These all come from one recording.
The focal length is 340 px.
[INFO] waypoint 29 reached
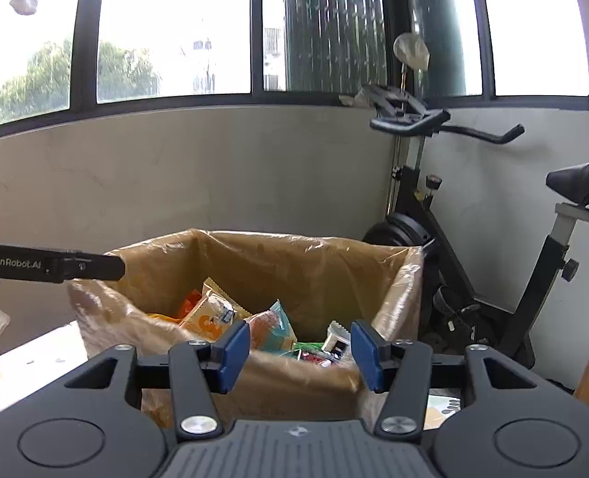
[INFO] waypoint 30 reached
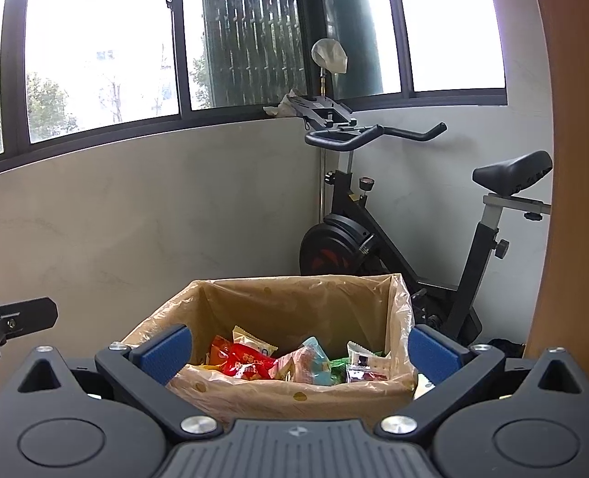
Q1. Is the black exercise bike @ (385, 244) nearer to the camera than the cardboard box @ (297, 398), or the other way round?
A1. the cardboard box

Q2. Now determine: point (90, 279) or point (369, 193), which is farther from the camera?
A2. point (369, 193)

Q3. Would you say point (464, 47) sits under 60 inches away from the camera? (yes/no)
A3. yes

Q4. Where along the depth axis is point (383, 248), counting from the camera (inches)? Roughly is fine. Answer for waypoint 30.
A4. around 47 inches

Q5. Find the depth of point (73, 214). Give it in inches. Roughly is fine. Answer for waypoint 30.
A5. around 40 inches

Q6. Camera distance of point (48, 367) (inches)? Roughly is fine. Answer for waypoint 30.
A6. around 3 inches

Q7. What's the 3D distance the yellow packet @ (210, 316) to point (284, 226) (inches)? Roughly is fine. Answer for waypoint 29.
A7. around 42 inches

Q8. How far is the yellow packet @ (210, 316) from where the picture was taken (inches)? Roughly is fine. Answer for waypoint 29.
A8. around 12 inches

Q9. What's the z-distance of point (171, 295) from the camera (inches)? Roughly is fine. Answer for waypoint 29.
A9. around 16 inches

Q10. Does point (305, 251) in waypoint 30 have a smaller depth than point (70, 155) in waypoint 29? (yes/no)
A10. no

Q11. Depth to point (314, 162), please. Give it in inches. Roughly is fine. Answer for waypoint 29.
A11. around 54 inches

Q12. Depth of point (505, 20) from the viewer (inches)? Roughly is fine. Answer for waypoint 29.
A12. around 38 inches

